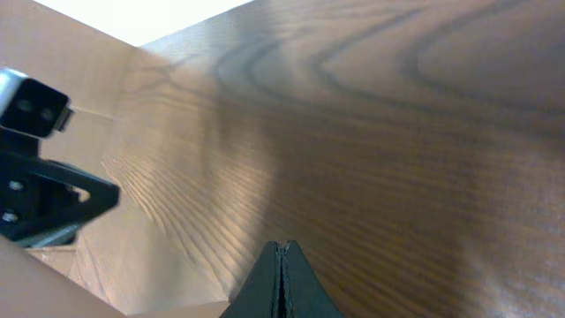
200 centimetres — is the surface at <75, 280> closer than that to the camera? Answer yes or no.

Yes.

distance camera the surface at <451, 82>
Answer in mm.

179 millimetres.

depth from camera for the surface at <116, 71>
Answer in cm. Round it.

75 centimetres.

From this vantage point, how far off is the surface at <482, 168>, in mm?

158 millimetres.

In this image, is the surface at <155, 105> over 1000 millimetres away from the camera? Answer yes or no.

No.

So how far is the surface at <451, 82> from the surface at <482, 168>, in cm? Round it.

6 centimetres.

